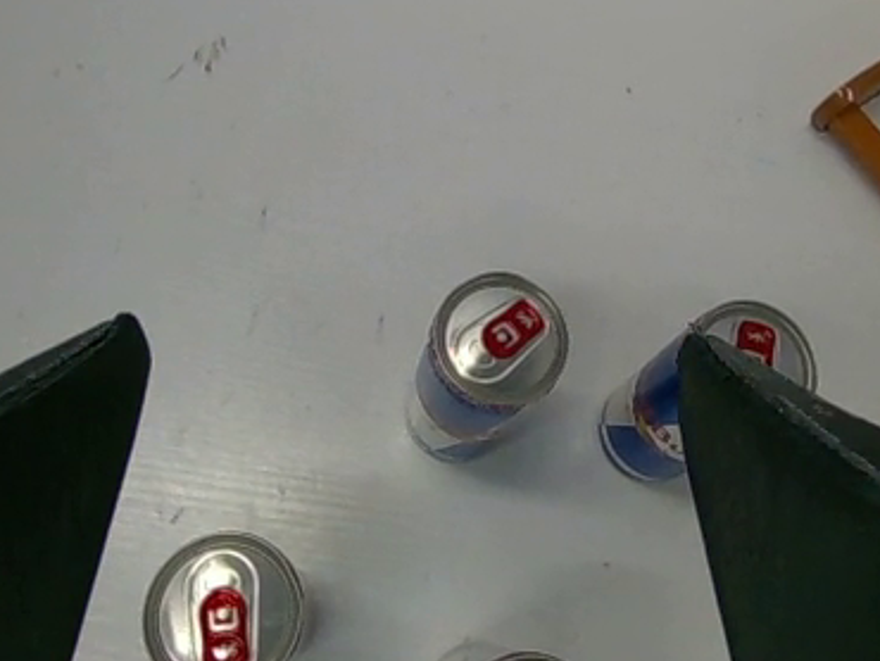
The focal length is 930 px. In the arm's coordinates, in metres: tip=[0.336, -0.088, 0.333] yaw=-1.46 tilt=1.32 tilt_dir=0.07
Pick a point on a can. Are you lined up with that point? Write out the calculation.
Can: pixel (224, 612)
Going straight down, the gripper lands at: (337, 559)
Error right in the image ~ -0.039 m
Error up in the image ~ -0.032 m
Image right, in the arm's axes = (cos(yaw), sin(yaw)) = (cos(-1.46), sin(-1.46)) = (0.111, -0.994)
Image up, in the arm's axes = (-sin(yaw), cos(yaw)) = (0.994, 0.111)
Move = error right * image right + error up * image up = -0.039 * (0.111, -0.994) + (-0.032) * (0.994, 0.111) = (-0.036, 0.035) m
Target = tip + move = (0.336, -0.088) + (-0.036, 0.035) = (0.300, -0.053) m
Distance to move = sqrt((-0.036)**2 + 0.035**2) = 0.050 m
Lined up (within 0.02 m)? 0.050 >= 0.02, so no
